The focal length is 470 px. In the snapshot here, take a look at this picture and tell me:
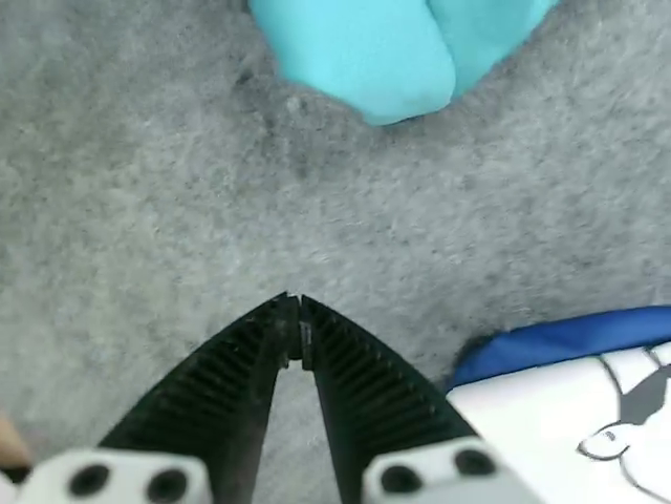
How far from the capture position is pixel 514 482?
0.07m

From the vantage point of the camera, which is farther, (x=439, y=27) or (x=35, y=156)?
(x=35, y=156)

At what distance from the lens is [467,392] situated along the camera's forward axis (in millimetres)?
203

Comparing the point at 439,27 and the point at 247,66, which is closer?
the point at 439,27

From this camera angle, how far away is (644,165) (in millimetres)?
201

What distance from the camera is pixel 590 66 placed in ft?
0.60

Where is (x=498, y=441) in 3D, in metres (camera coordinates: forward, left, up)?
(0.199, -0.070, -0.081)

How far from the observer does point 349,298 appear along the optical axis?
0.714 feet

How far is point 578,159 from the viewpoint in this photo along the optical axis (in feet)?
0.65

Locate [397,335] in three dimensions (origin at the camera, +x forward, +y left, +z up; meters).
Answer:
(0.228, -0.032, -0.043)

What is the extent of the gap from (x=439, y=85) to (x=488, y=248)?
0.11 metres

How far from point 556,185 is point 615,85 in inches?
1.71

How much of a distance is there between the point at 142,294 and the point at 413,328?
0.13m

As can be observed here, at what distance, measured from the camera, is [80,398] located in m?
0.23

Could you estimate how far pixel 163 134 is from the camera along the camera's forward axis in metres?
0.18

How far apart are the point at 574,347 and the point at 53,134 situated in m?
0.23

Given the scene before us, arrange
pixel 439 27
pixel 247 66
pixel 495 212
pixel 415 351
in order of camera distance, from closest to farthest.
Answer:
pixel 439 27 → pixel 247 66 → pixel 495 212 → pixel 415 351

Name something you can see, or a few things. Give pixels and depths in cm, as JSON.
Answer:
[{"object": "blue shirt", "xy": [556, 340], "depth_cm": 21.6}, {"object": "teal shirt", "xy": [398, 54], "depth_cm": 11.3}]
